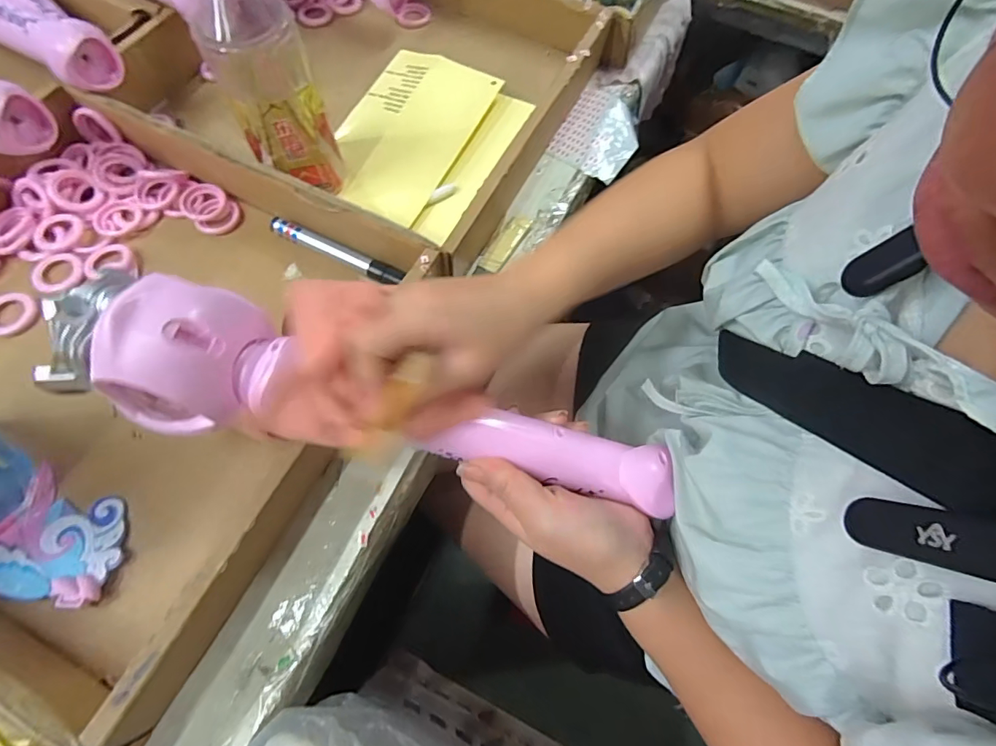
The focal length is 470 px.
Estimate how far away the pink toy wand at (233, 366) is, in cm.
27.2
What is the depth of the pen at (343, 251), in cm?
40.0
